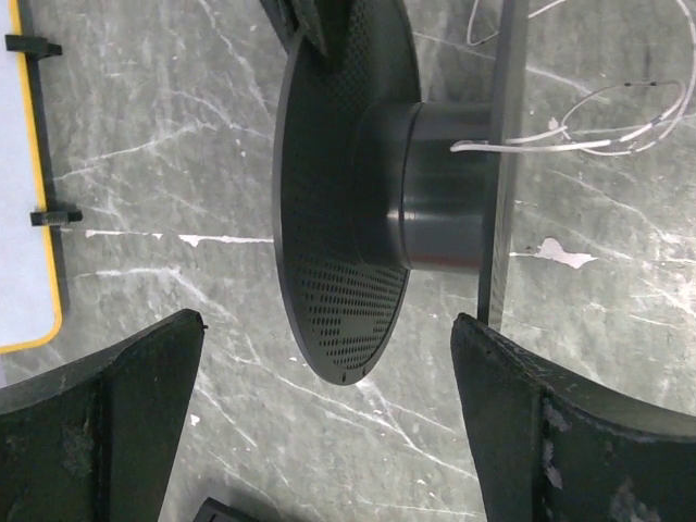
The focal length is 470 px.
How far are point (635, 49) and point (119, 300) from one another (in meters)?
0.46

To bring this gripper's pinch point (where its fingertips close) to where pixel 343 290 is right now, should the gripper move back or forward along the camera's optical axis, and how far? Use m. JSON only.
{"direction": "forward", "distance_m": 0.050}

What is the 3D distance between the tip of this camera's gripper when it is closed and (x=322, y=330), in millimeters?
40

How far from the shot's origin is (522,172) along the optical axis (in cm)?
30.8

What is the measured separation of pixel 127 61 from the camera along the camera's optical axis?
39.6cm

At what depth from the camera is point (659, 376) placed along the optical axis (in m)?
0.30

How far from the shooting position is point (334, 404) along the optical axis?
1.293 feet

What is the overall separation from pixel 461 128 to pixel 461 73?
0.14m

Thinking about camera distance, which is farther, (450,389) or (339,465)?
(339,465)

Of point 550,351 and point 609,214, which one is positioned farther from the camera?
point 550,351

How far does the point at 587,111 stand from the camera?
28.8 centimetres

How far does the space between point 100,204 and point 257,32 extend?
0.22m

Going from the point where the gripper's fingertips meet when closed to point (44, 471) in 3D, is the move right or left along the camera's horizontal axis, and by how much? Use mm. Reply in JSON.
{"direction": "left", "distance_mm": 39}

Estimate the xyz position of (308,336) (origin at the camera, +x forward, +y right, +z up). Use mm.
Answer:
(179, -15, -29)

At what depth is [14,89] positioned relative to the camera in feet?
1.33

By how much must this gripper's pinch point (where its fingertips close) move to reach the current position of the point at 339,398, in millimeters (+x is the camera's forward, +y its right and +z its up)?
(242, 0, -96)

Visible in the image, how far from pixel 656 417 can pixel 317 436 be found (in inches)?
14.51

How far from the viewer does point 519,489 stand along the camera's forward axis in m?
0.09

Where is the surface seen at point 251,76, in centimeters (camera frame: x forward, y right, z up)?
(36.0, -7.4, 14.1)

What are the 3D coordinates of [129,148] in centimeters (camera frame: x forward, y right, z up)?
(41.4, -19.3, 10.0)

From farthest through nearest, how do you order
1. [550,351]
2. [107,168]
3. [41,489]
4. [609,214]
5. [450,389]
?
[107,168]
[450,389]
[550,351]
[609,214]
[41,489]

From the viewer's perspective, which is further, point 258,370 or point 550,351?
point 258,370

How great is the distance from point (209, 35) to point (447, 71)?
0.19 meters

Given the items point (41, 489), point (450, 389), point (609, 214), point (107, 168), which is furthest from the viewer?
point (107, 168)

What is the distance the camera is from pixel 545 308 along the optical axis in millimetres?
320

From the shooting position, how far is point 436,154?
188mm

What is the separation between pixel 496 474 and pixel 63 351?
521mm
